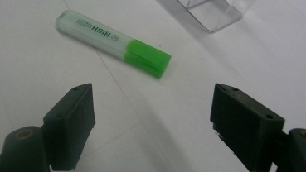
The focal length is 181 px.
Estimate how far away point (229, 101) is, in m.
0.083
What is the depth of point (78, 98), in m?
0.081
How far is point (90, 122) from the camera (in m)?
0.091
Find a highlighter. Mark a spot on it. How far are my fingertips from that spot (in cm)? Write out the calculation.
Where the fingertips would meet: pixel (150, 95), depth ≈ 11.2 cm
Highlighter: pixel (112, 42), depth ≈ 17.2 cm
Forward = object depth − fingertip depth = 17.2 − 11.2 = 6.0 cm
Right of the fingertips ≈ -3.2 cm
Down from the fingertips ≈ -4.7 cm
Distance = √(forward² + right² + down²) = √(6.0² + (-3.2)² + (-4.7)²) = 8.3 cm
